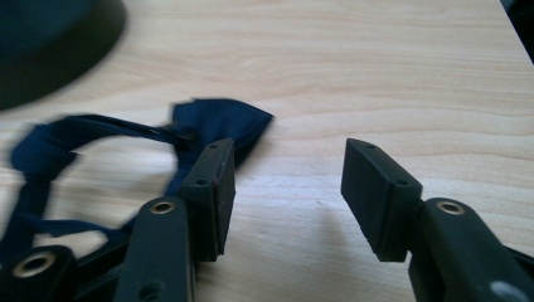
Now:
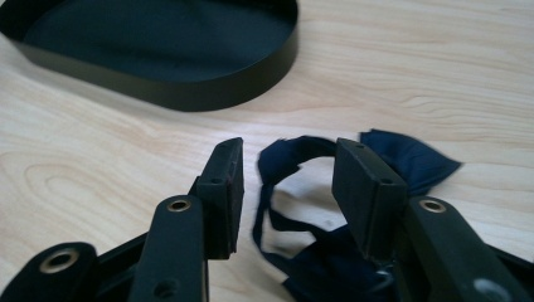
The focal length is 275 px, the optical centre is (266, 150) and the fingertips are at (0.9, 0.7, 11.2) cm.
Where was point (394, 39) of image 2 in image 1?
[230, 4]
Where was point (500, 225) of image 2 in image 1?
[319, 175]
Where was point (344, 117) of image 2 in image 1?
[167, 92]
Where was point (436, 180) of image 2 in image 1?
[253, 141]
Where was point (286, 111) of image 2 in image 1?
[102, 96]
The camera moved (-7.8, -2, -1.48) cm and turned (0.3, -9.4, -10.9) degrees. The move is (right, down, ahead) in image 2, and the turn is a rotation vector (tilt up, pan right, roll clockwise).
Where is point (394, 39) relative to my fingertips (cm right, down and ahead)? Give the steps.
In image 1: (230, 4)
Lens distortion: small
Corrected for the turn = (230, 4) rotated by (-0.3, 9.4, 10.9) degrees = (303, 6)
Parallax in x = 303 - 394 = -91 px
Pixels from centre = 303 - 266 = 37 px
Depth = (focal length · move right - pixels from centre · move ahead) / parallax = (275 · (-7.8) - 37 · (-1.48)) / (-91) = (-2145 - (-54.76)) / (-91) = -2090.24 / (-91) = 23.0 cm
Right of the camera = (x - centre x) · depth / focal length = (394 - 266) · 23.0 / 275 = 10.7 cm
Down from the camera = (y - centre y) · depth / focal length = (39 - 150) · 23.0 / 275 = -9.3 cm
From the fingertips = (right, down, depth) - fingertips = (10.7, -9.3, 23.0) - (0.9, 0.7, 11.2) = (9.8, -10.0, 11.8) cm
If I closed now, would that point be between the fingertips? no
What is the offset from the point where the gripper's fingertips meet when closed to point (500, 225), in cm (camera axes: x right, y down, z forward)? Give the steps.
In image 1: (319, 175)
Lens distortion: small
Corrected for the turn = (319, 175) rotated by (-0.3, 9.4, 10.9) degrees = (361, 192)
Parallax in x = 361 - 500 = -139 px
Pixels from centre = 361 - 266 = 95 px
Depth = (focal length · move right - pixels from centre · move ahead) / parallax = (275 · (-7.8) - 95 · (-1.48)) / (-139) = (-2145 - (-140.6)) / (-139) = -2004.4 / (-139) = 14.4 cm
Right of the camera ≈ 12.4 cm
Down from the camera ≈ 4.0 cm
From the fingertips = (right, down, depth) - fingertips = (12.4, 4.0, 14.4) - (0.9, 0.7, 11.2) = (11.5, 3.3, 3.2) cm
If I closed now, would that point be between the fingertips? no
